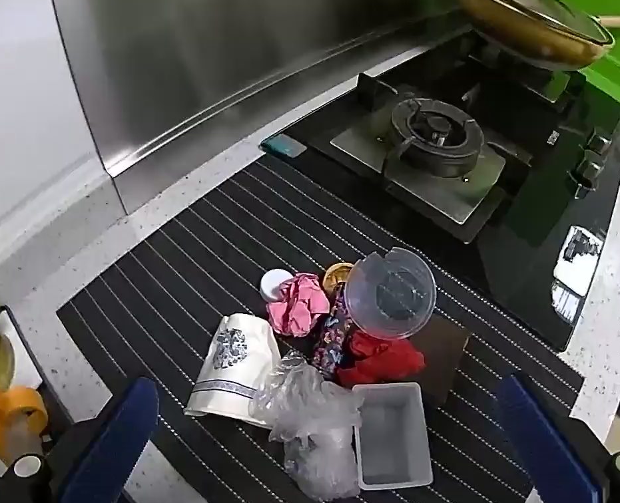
Estimate how far from the lens the spot at (36, 155) is. Give it in m. 0.302
Estimate how far from the lens the spot at (122, 289) is. Give it in m. 0.368
Estimate how far from the lens the spot at (71, 471) is. Give it in m. 0.064
Estimate how far from the lens the spot at (353, 376) is. Give it in m. 0.304
Estimate how far from the lens the spot at (565, 362) is. Give it in m. 0.340
